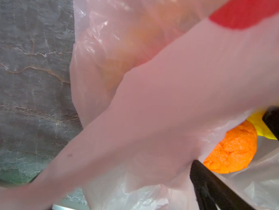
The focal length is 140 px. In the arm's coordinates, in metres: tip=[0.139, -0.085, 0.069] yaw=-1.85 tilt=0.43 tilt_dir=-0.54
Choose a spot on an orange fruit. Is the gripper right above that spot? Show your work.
Orange fruit: pixel (232, 149)
Going straight down, the gripper lands at: (117, 134)
Offset right in the image ≈ 0.091 m
Offset up in the image ≈ 0.004 m
Image right, in the arm's axes = (cos(yaw), sin(yaw)) = (cos(-1.85), sin(-1.85)) = (-0.276, -0.961)
Image up, in the arm's axes = (-sin(yaw), cos(yaw)) = (0.961, -0.276)
Move = offset right * image right + offset up * image up = 0.091 * (-0.276, -0.961) + 0.004 * (0.961, -0.276) = (-0.021, -0.089) m
Goal = tip + move = (0.139, -0.085) + (-0.021, -0.089) = (0.118, -0.174) m
Length of the move = sqrt((-0.021)^2 + (-0.089)^2) = 0.091 m
Lined up (within 0.02 m)? 0.091 >= 0.02, so no
